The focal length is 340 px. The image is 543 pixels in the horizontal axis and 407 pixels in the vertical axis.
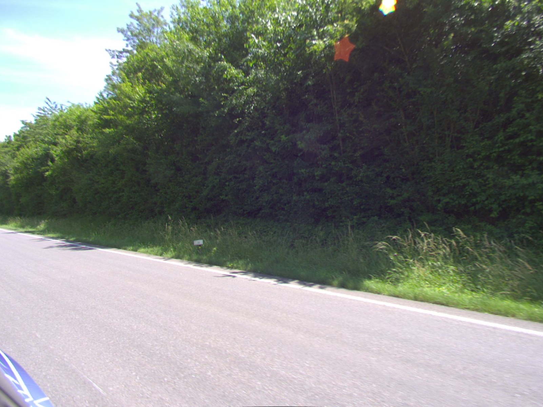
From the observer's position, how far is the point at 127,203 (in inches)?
885

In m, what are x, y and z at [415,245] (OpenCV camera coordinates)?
(3.84, 1.09, 8.92)

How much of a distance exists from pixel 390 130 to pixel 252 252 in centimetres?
626

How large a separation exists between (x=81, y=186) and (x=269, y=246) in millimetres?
23118

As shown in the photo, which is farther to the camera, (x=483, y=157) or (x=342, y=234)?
(x=342, y=234)

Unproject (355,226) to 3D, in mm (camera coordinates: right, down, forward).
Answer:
(2757, 724, 11046)

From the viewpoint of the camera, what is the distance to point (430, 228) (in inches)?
376

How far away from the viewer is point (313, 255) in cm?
1065

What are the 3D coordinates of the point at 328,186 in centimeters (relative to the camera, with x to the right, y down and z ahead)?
(191, -56, 1129)

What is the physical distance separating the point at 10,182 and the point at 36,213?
1327cm

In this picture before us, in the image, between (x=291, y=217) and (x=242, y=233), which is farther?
(x=242, y=233)

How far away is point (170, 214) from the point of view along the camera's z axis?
57.3 ft

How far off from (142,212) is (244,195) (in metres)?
9.95

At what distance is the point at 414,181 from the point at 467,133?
197cm

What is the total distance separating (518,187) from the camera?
832cm

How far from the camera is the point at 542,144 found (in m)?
7.82

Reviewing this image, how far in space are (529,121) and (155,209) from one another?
1834 centimetres

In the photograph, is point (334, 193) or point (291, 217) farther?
point (291, 217)

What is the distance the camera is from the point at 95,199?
85.6 ft

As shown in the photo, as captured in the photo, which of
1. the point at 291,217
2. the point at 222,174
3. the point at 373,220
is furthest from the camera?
the point at 222,174

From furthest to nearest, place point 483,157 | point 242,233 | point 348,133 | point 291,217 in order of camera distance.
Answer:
point 242,233 > point 291,217 > point 348,133 > point 483,157

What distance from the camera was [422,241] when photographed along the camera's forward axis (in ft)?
29.6

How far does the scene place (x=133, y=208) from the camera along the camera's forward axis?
2203 cm
